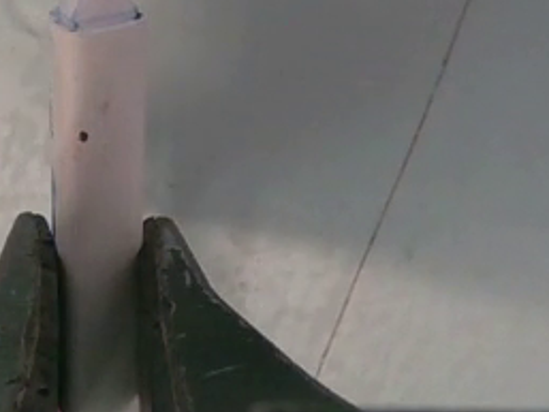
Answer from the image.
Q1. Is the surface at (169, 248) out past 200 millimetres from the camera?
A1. no

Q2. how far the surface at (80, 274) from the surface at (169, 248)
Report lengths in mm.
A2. Best guess: 14 millimetres.

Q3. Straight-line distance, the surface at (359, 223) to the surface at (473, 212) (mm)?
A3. Around 17 millimetres, point to point.

